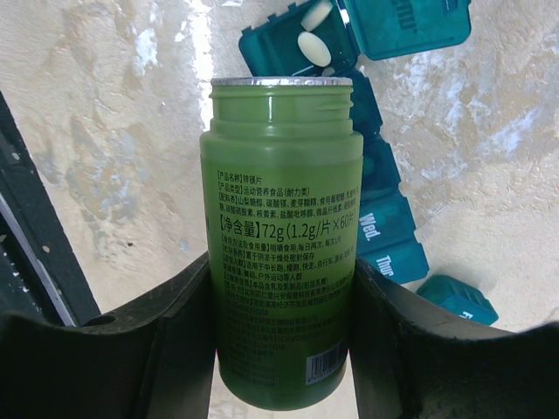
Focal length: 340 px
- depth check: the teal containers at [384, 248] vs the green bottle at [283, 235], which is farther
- The farther one is the teal containers.
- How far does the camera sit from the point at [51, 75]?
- I'd estimate 15.3 cm.
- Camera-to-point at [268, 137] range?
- 8.6 cm, roughly.
